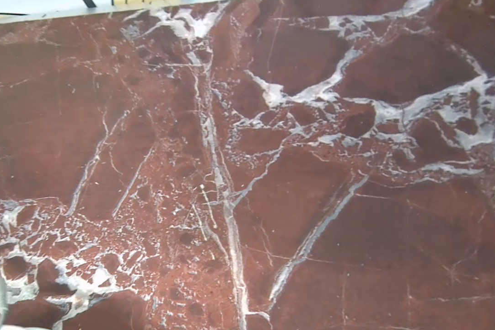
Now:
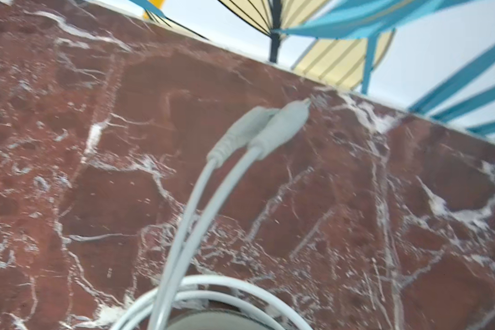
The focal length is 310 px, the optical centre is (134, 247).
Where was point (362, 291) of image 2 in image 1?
[191, 225]
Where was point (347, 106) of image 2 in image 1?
[162, 23]
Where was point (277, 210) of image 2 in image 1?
[96, 171]
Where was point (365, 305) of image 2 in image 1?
[195, 239]
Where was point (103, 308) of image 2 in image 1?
out of view
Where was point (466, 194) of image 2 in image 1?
[308, 67]
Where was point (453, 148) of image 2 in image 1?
[290, 16]
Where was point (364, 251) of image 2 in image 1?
[191, 180]
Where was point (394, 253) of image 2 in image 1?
[225, 170]
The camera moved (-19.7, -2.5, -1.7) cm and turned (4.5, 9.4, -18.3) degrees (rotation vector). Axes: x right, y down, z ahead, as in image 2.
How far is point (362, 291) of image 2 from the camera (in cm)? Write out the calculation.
Match in image 1: (191, 225)
Lens distortion: small
With the camera's turn undone = (191, 225) rotated by (-4.5, -9.4, 18.3) degrees = (140, 260)
Shift in x = 140 - 362 = -222 px
Pixels from centre = 140 - 134 = 6 px
Depth = (focal length * move right - pixels from centre * move ahead) / shift = (310 * (-19.7) - 6 * (-1.7)) / (-222) = (-6107 - (-10.2)) / (-222) = -6096.8 / (-222) = 27.5 cm
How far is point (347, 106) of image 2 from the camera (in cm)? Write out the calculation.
Match in image 1: (162, 23)
Lens distortion: small, but non-square pixels can throw off triangulation
Depth by eye: about 33.7 cm
